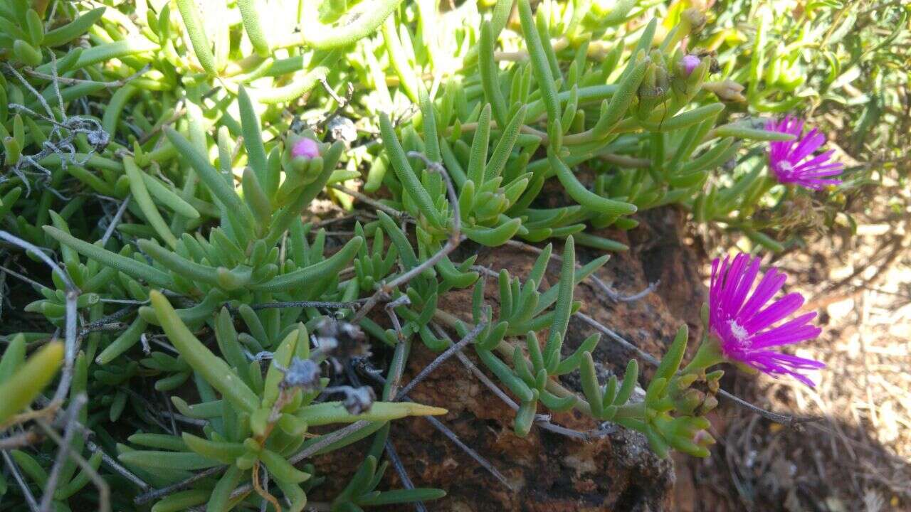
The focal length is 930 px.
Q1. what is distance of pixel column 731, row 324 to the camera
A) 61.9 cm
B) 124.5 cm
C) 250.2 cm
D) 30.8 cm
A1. D)

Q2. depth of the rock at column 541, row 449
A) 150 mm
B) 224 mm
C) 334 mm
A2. C)

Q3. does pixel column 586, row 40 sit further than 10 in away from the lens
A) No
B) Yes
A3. B)

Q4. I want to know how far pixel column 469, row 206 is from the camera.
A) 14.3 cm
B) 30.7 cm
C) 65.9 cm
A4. B)

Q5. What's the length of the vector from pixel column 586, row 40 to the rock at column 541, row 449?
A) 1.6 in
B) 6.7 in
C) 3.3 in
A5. B)

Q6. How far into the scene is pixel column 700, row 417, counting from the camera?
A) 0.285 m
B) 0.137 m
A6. A)

